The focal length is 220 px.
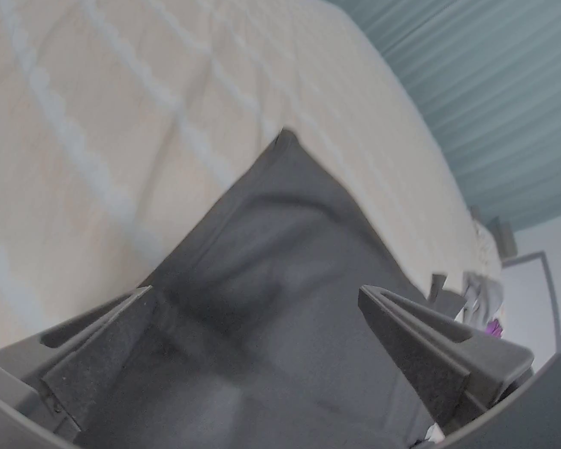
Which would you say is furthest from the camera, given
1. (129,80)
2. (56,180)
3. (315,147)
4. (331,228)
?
(315,147)

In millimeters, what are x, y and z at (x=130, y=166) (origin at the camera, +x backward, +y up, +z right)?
(-117, 33, -94)

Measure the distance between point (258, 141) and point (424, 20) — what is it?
148.1 cm

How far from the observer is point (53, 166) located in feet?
0.281

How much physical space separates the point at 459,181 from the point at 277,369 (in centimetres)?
177.2

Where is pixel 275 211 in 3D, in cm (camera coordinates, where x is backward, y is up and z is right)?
(-17.6, 1.0, -0.4)

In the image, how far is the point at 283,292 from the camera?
16.7 cm

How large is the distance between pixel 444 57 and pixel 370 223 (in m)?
1.408

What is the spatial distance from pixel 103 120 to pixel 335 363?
10.47 inches

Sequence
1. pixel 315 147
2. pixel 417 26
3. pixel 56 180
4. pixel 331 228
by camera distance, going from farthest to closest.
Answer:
pixel 417 26, pixel 315 147, pixel 331 228, pixel 56 180

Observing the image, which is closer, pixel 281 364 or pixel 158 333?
pixel 158 333

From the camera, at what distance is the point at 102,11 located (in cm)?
10.5

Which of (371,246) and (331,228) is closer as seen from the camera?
(331,228)

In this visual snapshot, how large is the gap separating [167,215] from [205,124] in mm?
81

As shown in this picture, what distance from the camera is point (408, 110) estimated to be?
2.473ft

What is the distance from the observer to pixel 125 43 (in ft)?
0.396

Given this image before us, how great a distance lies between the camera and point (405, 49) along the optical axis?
0.972 metres

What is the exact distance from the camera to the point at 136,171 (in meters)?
0.119

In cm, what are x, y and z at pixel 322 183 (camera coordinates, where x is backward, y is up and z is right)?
(-22.0, 4.0, 4.3)

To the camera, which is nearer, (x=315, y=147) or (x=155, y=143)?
(x=155, y=143)

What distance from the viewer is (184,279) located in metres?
0.125

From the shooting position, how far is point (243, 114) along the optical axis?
0.615 feet

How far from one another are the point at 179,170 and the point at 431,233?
525 millimetres
